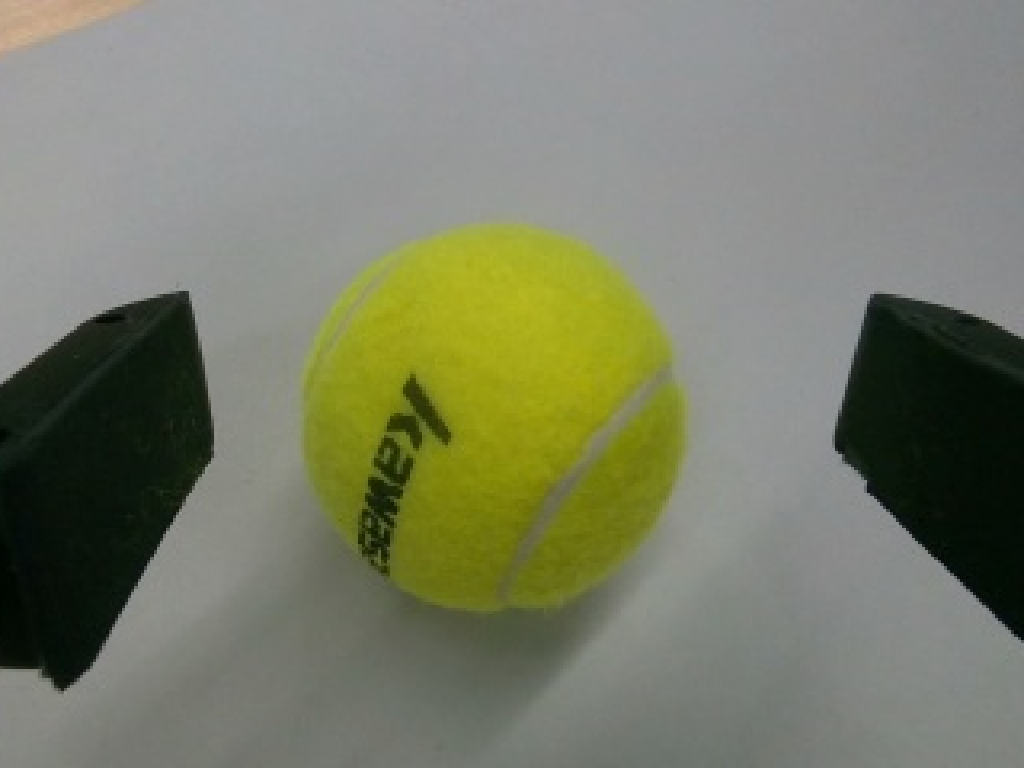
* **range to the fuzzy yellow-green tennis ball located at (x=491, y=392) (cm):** 9.2
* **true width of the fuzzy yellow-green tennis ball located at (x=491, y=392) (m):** 0.059
